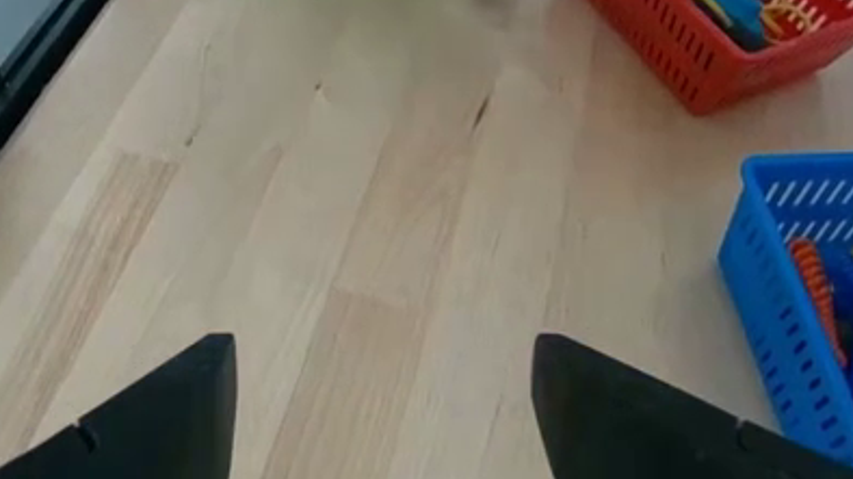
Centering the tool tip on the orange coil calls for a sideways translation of 0.173 m to the right.
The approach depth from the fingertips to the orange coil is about 0.159 m.
